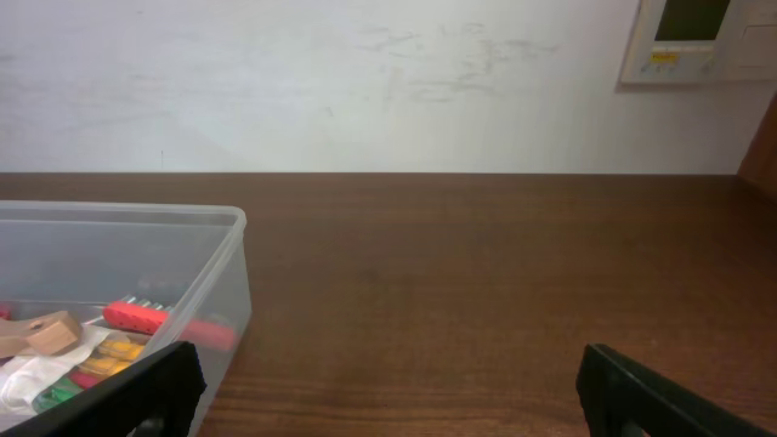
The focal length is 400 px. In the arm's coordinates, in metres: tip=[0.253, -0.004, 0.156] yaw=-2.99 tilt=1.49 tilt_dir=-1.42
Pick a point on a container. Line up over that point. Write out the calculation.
Container: pixel (90, 254)
Where the gripper would land: below the picture
Gap right in the picture ≈ -0.251 m
Gap up in the picture ≈ 0.205 m
Picture right, in the arm's axes = (cos(yaw), sin(yaw)) = (cos(-2.99), sin(-2.99)) = (-0.989, -0.151)
Picture up, in the arm's axes = (-sin(yaw), cos(yaw)) = (0.151, -0.989)
Move = gap right × picture right + gap up × picture up = -0.251 × (-0.989, -0.151) + 0.205 × (0.151, -0.989) = (0.279, -0.165) m
Goal = tip + move = (0.253, -0.004) + (0.279, -0.165) = (0.532, -0.169) m
Length of the move = √(0.279² + (-0.165)²) = 0.324 m
Lined up before the move (within 0.02 m)? 0.324 ≥ 0.02, so no
